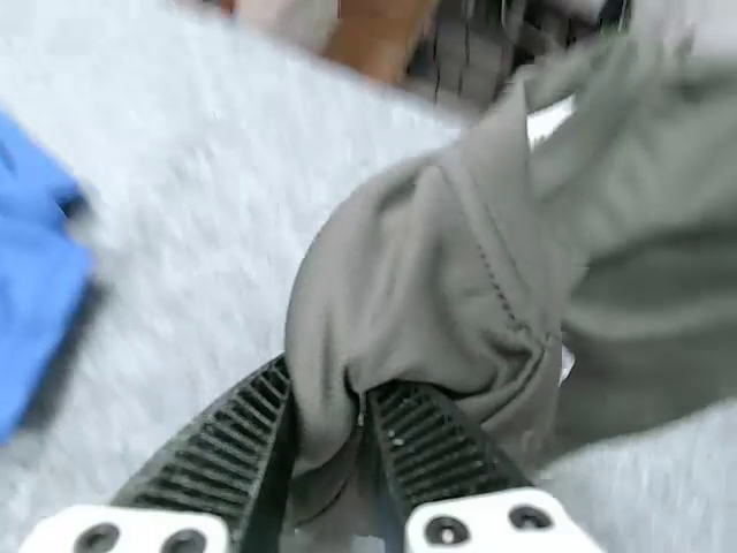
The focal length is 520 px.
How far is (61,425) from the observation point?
27.7cm

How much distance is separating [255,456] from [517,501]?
44 millimetres

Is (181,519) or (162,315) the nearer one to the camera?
(181,519)

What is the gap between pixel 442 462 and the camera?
0.290ft

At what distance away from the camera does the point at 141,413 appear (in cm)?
28.7

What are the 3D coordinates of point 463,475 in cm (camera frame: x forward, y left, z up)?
(8.6, -1.8, -3.4)

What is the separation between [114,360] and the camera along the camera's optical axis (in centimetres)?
29.7

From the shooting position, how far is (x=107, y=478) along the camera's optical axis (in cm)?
27.1

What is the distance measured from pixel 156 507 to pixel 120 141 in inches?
12.78

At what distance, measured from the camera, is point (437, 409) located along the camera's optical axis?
0.332 ft

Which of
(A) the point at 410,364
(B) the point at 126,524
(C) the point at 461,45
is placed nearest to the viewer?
(B) the point at 126,524

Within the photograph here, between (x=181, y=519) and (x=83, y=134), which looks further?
(x=83, y=134)

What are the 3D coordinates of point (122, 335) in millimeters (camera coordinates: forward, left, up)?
(303, 134, -38)

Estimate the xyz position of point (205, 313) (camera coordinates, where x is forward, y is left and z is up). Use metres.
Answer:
(0.321, 0.092, -0.027)

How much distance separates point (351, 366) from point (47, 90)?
0.35 metres

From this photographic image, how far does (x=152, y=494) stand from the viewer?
8.2 cm

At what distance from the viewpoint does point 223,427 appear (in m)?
0.10

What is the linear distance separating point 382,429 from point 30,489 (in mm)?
247

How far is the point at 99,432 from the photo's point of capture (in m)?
0.28

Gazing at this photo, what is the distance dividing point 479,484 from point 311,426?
0.04m

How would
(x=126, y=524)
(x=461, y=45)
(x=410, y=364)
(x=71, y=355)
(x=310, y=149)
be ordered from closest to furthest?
(x=126, y=524) → (x=410, y=364) → (x=71, y=355) → (x=310, y=149) → (x=461, y=45)

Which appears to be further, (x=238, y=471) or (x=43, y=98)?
(x=43, y=98)

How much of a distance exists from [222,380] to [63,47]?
265mm
